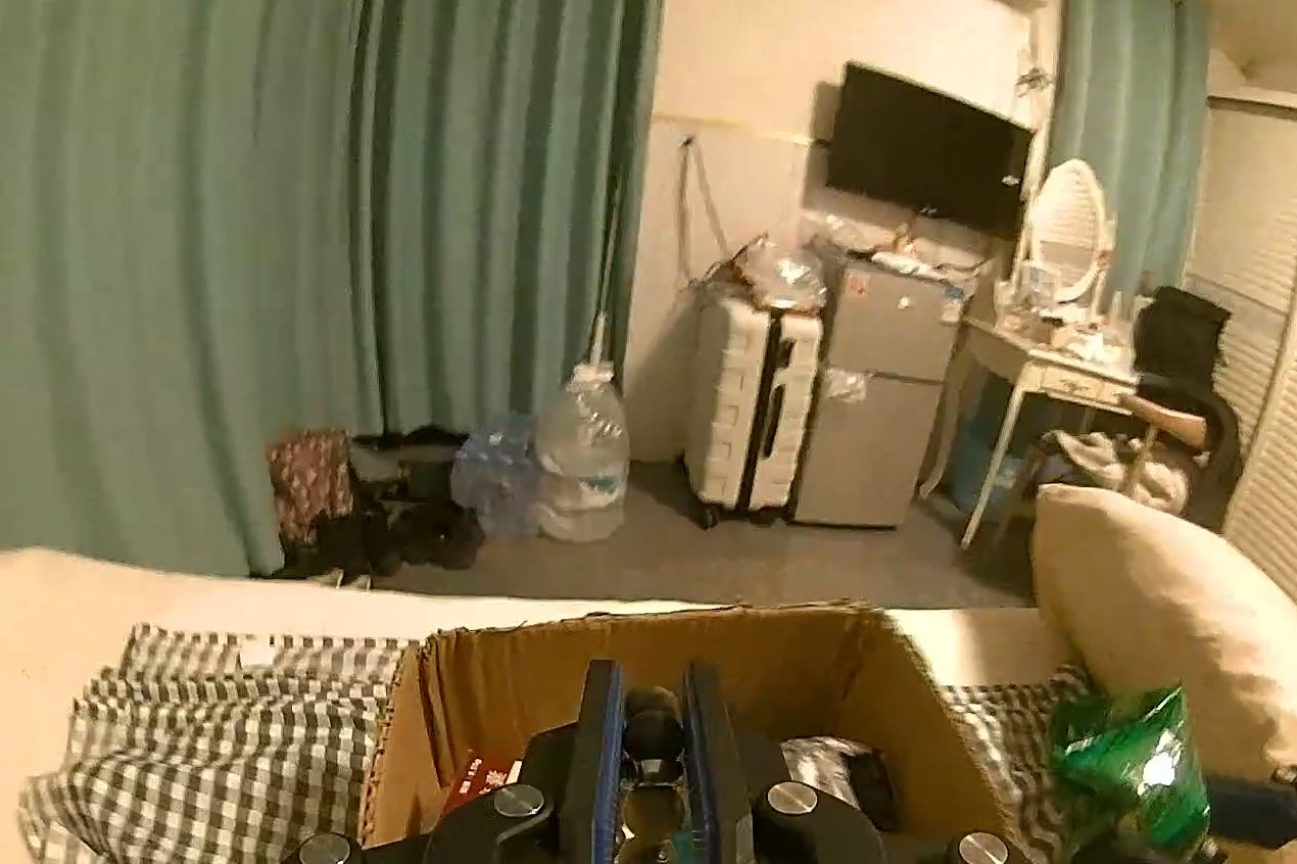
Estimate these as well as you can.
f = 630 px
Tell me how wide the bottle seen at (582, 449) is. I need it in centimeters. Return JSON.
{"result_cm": 25}
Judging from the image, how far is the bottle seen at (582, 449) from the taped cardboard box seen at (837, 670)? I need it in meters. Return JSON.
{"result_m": 1.31}
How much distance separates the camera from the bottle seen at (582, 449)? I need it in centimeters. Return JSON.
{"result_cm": 160}
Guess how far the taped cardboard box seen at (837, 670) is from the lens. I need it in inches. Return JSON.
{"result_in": 14}
